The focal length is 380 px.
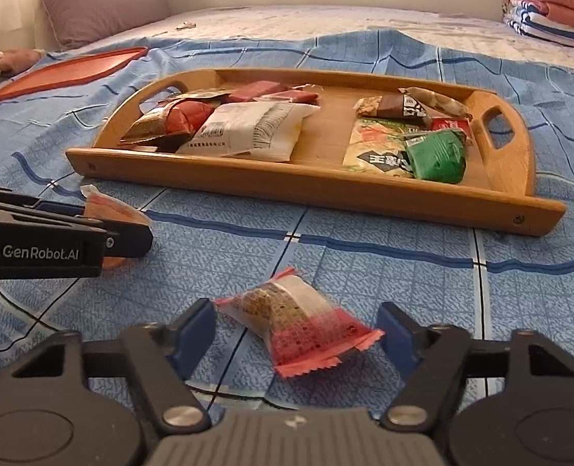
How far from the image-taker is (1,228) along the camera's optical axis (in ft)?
0.312

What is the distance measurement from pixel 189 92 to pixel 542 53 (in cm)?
86.8

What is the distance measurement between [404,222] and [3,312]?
9.68 inches

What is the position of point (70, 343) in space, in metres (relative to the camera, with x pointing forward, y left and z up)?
(0.077, 0.051, -0.026)

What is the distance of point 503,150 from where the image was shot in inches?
10.16

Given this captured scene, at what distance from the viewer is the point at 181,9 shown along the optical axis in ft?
5.164

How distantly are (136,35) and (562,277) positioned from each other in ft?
4.383

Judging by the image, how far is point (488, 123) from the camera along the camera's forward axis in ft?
1.071

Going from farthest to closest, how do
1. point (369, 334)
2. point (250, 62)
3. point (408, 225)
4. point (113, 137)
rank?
point (250, 62)
point (113, 137)
point (408, 225)
point (369, 334)

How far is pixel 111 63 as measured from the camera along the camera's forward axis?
705 millimetres

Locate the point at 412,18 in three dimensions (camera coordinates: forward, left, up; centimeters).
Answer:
(108.4, -41.5, 70.9)

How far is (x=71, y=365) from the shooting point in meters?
0.068

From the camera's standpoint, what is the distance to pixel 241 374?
14.8 cm

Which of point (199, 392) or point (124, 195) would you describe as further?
point (124, 195)

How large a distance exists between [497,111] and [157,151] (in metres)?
0.311

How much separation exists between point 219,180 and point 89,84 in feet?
1.649

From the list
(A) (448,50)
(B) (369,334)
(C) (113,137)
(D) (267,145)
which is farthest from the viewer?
(A) (448,50)

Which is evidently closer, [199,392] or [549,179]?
[199,392]

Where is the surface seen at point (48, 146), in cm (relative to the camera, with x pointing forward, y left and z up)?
(33.5, 24.7, 8.6)

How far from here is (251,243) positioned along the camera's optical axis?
0.220 meters

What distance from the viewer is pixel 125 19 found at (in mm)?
1325

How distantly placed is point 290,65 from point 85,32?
45.24 inches

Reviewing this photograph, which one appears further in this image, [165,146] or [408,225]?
[165,146]
